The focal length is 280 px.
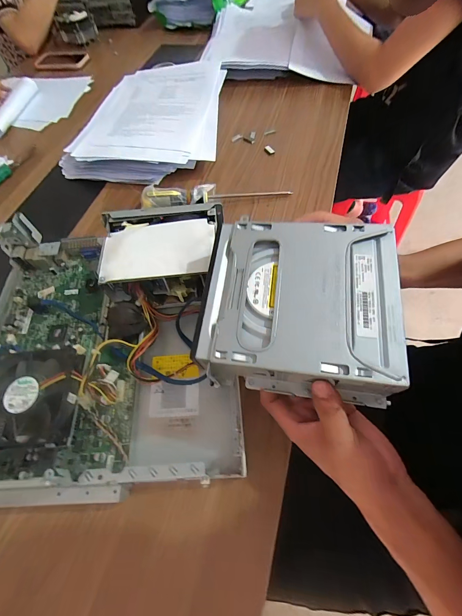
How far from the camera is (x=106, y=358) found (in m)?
0.36

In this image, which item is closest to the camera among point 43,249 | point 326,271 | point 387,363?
point 387,363

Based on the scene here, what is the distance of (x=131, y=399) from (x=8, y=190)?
1.653ft

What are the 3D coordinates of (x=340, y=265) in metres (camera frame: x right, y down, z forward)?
(0.097, -0.039, 0.258)

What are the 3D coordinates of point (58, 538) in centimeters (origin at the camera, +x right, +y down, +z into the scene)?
(-17.0, 22.7, 27.8)

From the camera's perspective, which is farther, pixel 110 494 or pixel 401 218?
pixel 401 218

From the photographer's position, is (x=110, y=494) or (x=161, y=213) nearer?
(x=110, y=494)

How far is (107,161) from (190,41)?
0.62 m

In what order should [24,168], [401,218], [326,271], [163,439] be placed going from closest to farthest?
[326,271] < [163,439] < [24,168] < [401,218]

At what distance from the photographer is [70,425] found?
275 millimetres

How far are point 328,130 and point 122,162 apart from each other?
423 mm

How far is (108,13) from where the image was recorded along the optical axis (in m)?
0.79

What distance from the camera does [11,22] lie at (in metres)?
0.71

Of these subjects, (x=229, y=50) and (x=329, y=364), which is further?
(x=229, y=50)

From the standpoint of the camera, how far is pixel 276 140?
0.57 metres

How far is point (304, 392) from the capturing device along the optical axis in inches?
10.11

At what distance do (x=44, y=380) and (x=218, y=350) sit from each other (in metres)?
0.18

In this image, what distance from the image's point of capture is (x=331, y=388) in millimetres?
232

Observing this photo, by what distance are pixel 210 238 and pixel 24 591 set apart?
1.305 feet

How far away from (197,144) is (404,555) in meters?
0.60

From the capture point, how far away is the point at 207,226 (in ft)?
1.17

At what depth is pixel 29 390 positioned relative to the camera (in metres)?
0.27

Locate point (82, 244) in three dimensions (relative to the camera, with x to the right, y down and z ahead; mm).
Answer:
(-228, -98, 420)
